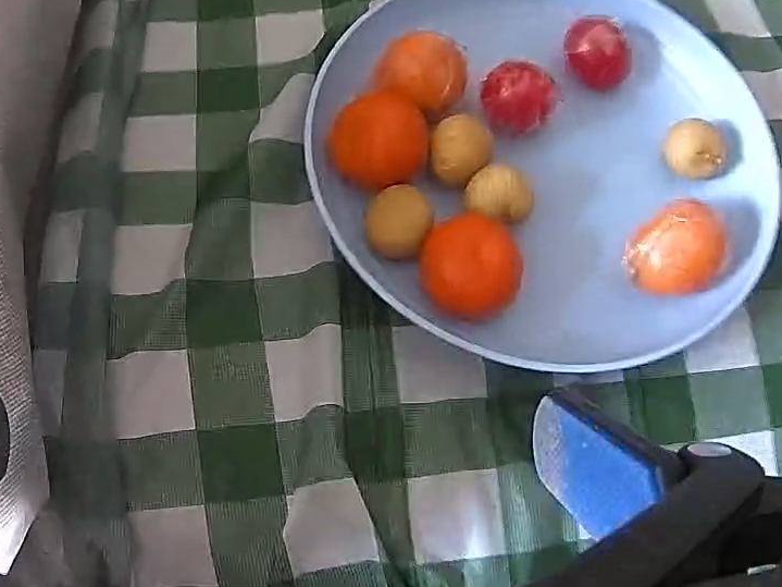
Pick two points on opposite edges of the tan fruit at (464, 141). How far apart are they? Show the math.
True size ≈ 2.8 cm
Edges: (433, 173), (483, 123)
Size in the image = √((483 − 433)² + (173 − 123)²) = 71 px
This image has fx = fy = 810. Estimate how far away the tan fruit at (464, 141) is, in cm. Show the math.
Distance from the camera = focal length × true size ÷ size in the image = 810 × 2.8 ÷ 71 = 31.9 cm
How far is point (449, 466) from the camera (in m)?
0.266
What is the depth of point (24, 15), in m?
0.269
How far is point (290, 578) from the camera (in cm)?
25.2
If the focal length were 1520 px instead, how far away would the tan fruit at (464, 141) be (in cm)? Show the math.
Distance from the camera = focal length × true size ÷ size in the image = 1520 × 2.8 ÷ 71 = 59.9 cm
